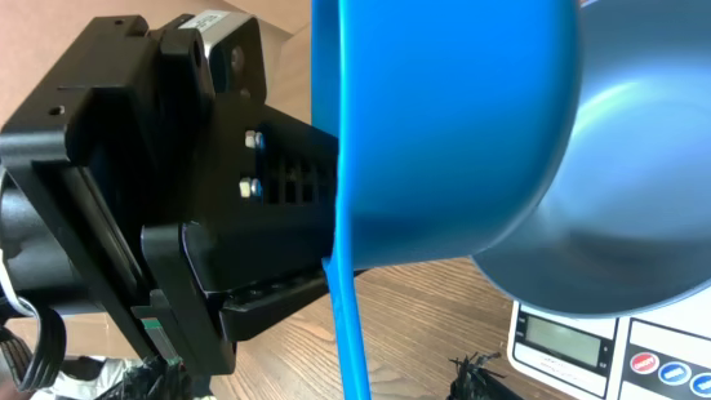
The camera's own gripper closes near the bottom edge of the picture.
Q1. Could you tell me the side and height adjustment to line the gripper up with the TARE button near (707, 385), in centimetres? No need to be exact.
A1. right 20, then down 9

Q2. How far apart are the fingertips and the white scale near (645, 365), in centimetres? No need to be exact. Number only.
A2. 24

Q3. What is the remaining forward travel for the fingers to reach the TARE button near (707, 385), in centimetres? No need to be exact. Number only.
A3. 9

